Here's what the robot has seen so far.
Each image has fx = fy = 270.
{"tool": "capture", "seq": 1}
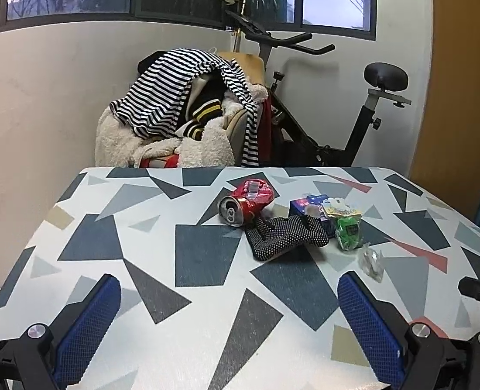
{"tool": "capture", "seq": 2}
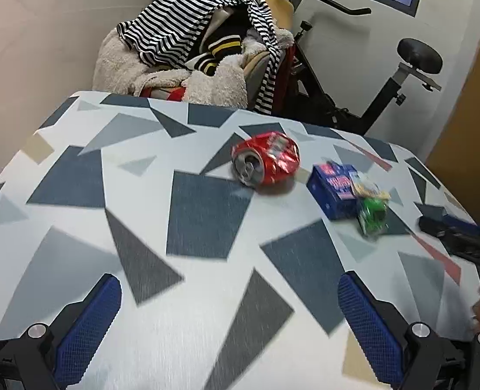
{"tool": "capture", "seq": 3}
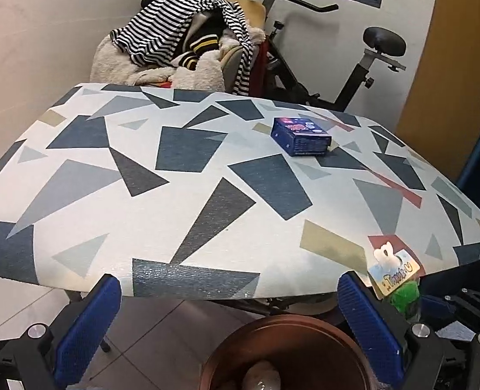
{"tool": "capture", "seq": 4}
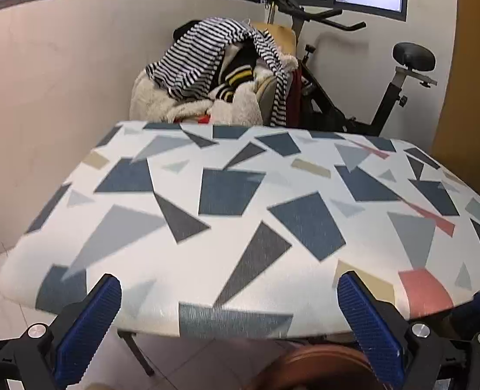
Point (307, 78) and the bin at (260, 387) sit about 1311 millimeters from each other.
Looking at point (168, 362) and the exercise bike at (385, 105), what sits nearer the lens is point (168, 362).
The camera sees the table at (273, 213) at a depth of 403 millimeters.
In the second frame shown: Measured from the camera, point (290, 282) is 269 millimeters away.
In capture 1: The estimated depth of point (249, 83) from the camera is 1030 millimeters.
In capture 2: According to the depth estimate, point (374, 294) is 275 millimeters from the camera.
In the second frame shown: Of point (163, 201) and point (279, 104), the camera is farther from point (279, 104).
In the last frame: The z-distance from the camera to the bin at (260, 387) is 336 millimeters.
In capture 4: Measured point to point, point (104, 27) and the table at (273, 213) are 1037 millimeters apart.
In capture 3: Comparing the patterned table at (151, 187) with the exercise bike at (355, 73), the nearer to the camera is the patterned table.
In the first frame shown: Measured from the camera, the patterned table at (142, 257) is 372 millimeters away.
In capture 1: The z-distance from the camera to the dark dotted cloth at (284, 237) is 374 millimeters.
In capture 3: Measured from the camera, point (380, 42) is 862 millimeters away.
